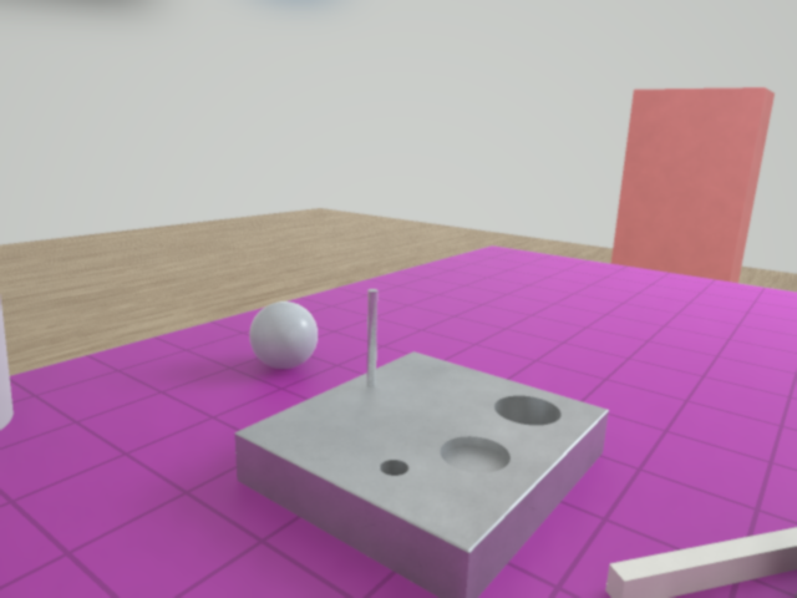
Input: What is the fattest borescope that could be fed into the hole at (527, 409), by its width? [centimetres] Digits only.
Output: 3.1
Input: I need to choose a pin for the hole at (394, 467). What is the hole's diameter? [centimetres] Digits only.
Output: 1.1
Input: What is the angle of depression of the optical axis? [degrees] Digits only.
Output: 16
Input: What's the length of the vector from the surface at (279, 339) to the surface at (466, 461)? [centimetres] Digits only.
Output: 15.6
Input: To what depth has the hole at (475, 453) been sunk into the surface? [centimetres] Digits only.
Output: 0.5
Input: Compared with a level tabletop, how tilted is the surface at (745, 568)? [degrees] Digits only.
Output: 90
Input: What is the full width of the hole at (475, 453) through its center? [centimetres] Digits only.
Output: 2.9
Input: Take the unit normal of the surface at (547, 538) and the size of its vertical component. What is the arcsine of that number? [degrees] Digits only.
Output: 90
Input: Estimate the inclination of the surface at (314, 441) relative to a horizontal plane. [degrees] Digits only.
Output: 0
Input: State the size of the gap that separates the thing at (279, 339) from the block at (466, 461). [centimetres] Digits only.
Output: 6.0
